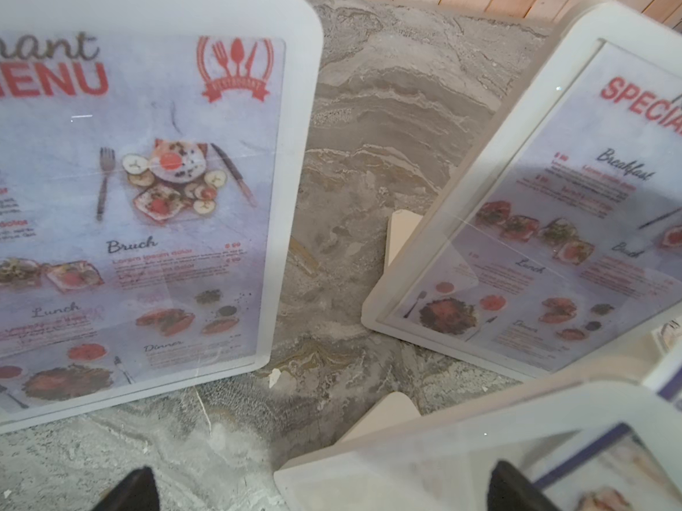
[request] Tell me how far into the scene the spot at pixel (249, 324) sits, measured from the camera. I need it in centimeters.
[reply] 20.9 cm.
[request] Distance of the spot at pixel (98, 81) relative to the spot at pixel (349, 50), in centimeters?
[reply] 34.7 cm.
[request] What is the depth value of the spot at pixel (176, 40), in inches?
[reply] 3.7 in.
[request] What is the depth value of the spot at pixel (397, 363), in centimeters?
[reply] 29.5 cm.
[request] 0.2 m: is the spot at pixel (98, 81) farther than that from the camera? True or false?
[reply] False.
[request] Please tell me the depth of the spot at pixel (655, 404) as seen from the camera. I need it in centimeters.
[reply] 8.2 cm.
